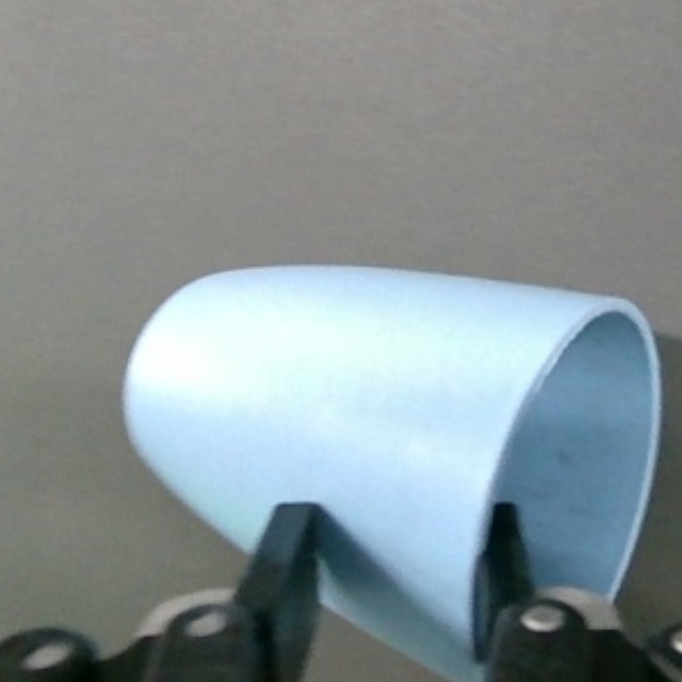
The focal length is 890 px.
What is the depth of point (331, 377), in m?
0.160
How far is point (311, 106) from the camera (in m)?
0.239
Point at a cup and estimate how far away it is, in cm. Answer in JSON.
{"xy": [409, 402], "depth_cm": 14.8}
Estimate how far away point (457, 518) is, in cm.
13.7
